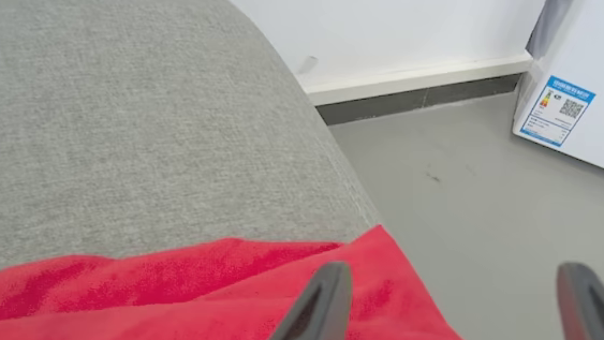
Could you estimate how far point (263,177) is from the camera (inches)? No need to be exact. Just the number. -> 9
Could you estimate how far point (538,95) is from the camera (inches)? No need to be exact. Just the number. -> 28
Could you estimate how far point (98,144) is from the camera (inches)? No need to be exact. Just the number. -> 9
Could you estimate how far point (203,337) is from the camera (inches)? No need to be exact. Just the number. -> 6
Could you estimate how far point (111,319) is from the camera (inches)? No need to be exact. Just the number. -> 6
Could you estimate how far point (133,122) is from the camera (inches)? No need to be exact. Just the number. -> 10
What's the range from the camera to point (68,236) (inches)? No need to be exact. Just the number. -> 8
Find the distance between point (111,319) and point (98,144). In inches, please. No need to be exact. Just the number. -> 4
